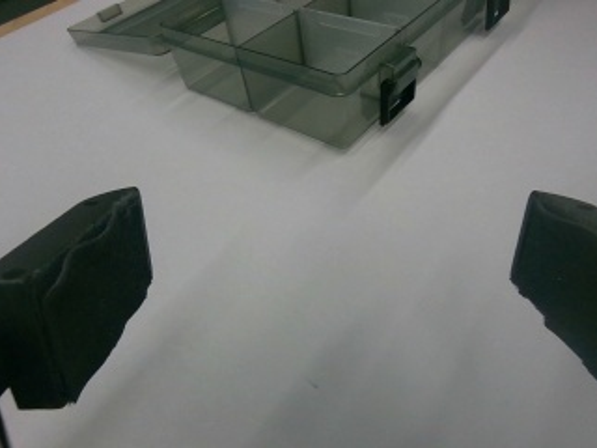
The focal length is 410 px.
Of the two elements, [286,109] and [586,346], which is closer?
[586,346]

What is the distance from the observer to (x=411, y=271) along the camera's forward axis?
0.152 metres

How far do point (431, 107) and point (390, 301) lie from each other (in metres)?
0.122

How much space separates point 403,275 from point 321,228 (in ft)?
0.130

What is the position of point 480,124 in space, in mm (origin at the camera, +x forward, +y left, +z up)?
(203, -92, 51)

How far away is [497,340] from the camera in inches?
5.16

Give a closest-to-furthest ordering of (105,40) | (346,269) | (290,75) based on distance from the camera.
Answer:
(346,269)
(290,75)
(105,40)

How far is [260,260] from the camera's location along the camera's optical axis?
0.164 metres

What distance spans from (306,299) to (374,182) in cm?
6.7

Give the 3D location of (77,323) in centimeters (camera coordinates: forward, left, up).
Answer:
(6.7, 3.7, -1.7)

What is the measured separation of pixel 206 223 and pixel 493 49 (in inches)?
8.08

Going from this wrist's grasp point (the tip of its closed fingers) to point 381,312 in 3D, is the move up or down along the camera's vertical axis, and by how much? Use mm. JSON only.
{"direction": "down", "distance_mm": 29}

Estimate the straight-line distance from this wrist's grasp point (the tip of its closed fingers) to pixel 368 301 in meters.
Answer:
0.046

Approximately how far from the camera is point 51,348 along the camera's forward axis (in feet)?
0.203

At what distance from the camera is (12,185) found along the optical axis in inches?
8.56

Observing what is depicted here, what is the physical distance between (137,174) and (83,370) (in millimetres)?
158

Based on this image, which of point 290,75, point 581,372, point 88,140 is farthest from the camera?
point 88,140

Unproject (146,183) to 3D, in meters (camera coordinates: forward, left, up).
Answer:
(0.205, 0.076, 0.020)

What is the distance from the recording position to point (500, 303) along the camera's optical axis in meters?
0.139

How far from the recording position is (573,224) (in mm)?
75

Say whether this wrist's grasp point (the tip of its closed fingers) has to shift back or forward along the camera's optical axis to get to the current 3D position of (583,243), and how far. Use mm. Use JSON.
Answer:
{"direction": "back", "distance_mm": 38}

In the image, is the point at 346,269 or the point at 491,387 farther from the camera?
the point at 346,269

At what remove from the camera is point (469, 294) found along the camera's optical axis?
0.469ft

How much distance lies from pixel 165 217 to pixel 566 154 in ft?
0.610

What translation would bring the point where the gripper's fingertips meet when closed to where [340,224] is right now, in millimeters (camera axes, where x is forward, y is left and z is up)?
(60, -6, 2)

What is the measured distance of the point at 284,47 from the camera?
22.2 cm

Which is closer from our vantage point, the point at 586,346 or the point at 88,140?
the point at 586,346
